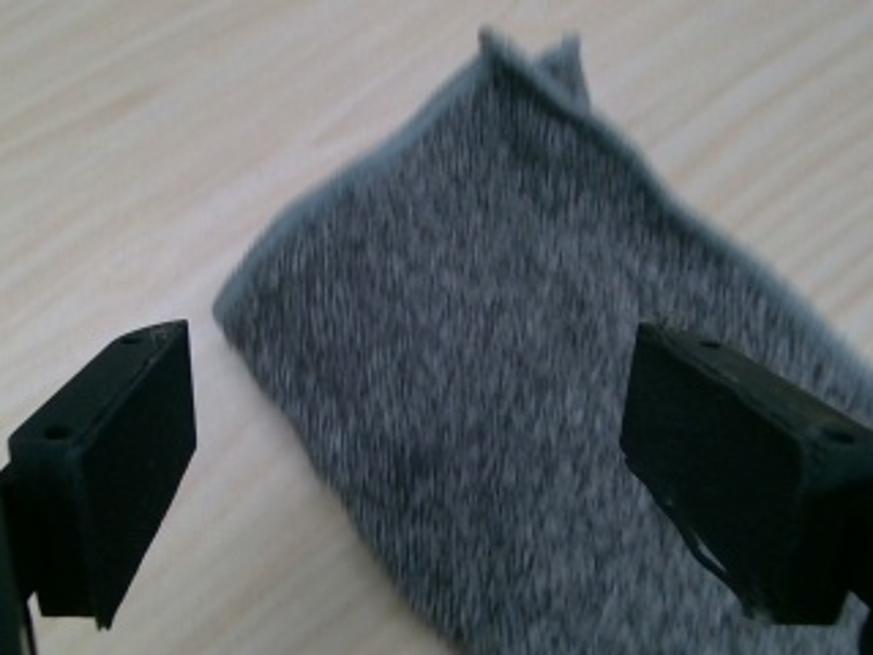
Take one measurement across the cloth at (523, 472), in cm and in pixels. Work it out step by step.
True size: about 14.3 cm
Endpoints: (400, 587), (751, 260)
Apparent size = sqrt((751 - 400)^2 + (587 - 260)^2) = 480 px
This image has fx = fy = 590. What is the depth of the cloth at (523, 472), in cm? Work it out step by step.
Distance from the camera = focal length * true size / apparent size = 590 * 14.3 / 480 = 17.6 cm
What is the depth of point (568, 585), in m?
0.156
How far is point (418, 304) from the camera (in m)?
0.182
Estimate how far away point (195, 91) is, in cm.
21.5
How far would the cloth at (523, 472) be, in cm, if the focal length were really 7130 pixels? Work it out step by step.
Distance from the camera = focal length * true size / apparent size = 7130 * 14.3 / 480 = 212.4 cm
